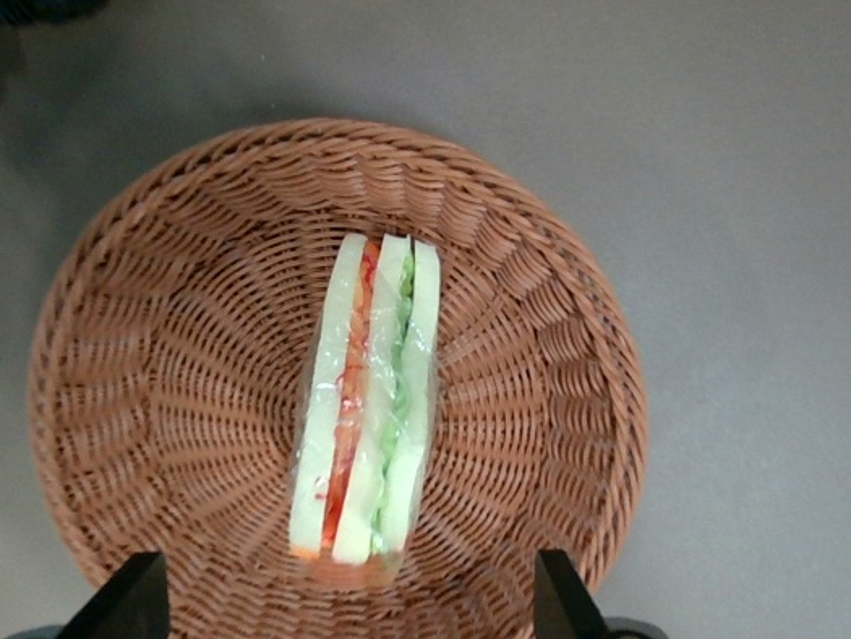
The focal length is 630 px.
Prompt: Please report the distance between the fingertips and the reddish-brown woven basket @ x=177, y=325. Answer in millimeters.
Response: Approx. 213 millimeters.

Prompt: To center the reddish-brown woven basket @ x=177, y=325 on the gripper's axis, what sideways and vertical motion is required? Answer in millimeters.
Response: Left: 119 millimeters, up: 42 millimeters.

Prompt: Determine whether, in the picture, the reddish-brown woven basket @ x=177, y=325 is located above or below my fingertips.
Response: Above.

